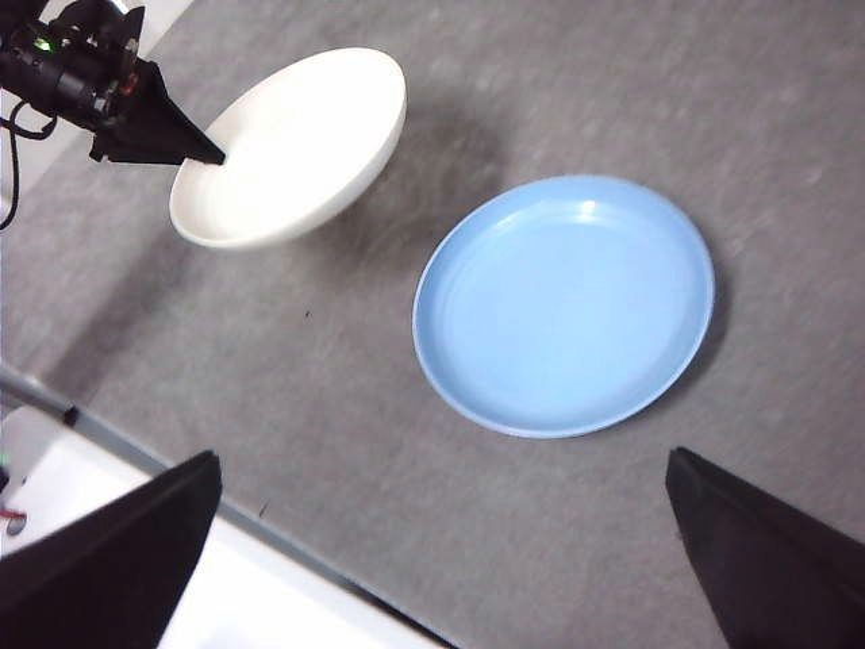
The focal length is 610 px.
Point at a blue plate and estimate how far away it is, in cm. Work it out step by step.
Location: (564, 304)
Edges: (412, 307), (712, 307)
Size in pixels = 712 − 412 = 300 px
Real size ≈ 19.8 cm
Distance from the camera = focal length × real size / size in pixels = 610 × 19.8 / 300 = 40.3 cm
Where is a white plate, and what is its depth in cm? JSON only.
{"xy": [292, 145], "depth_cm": 47.9}
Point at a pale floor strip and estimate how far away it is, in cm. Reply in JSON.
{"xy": [75, 480], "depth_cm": 49.8}
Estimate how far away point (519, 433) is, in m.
0.376
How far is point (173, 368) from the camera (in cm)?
52.4
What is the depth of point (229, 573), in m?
0.414
